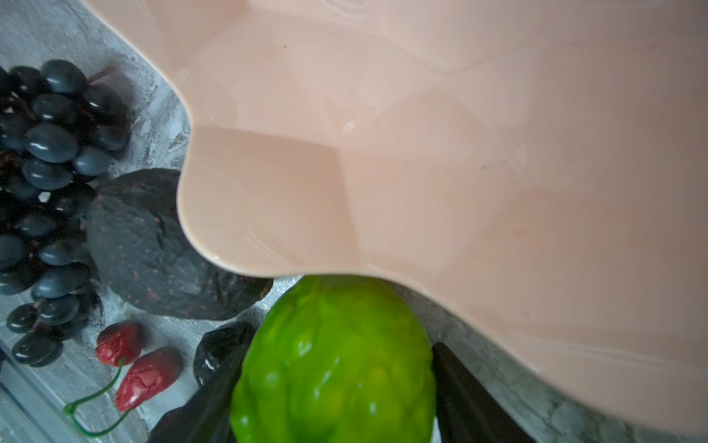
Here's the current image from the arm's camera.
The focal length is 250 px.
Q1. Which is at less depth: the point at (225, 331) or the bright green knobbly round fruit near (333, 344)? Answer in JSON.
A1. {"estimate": "bright green knobbly round fruit near (333, 344)"}

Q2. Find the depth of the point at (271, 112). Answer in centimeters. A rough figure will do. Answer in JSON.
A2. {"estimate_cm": 9}

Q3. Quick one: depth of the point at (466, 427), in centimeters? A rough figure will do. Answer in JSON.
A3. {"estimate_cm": 6}

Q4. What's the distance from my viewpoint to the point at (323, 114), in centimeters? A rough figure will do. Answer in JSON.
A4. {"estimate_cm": 10}

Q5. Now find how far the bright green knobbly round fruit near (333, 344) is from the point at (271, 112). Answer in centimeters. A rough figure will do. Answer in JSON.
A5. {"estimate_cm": 7}

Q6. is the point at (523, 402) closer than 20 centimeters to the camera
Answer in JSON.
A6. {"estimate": true}

